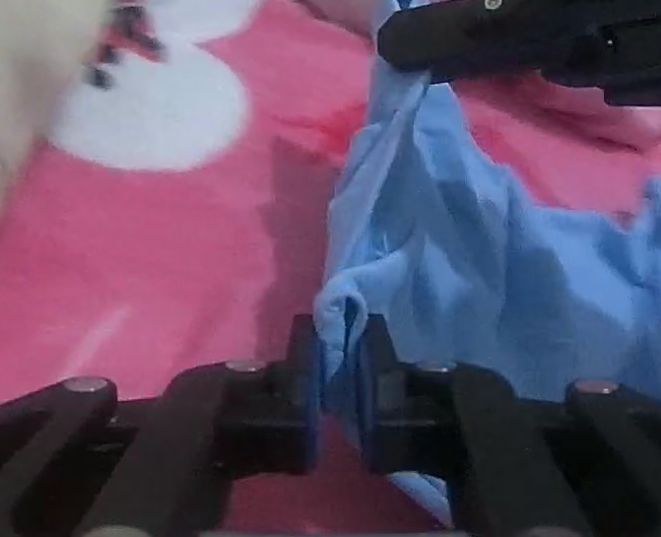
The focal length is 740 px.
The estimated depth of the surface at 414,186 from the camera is 21.2cm.
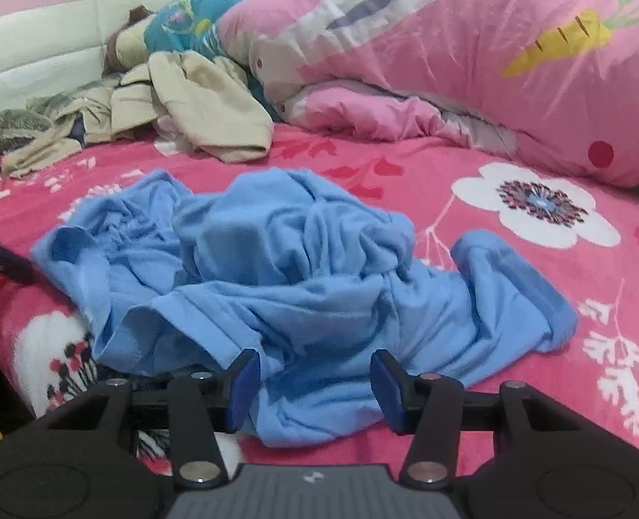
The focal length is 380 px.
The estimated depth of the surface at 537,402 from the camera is 7.7cm.
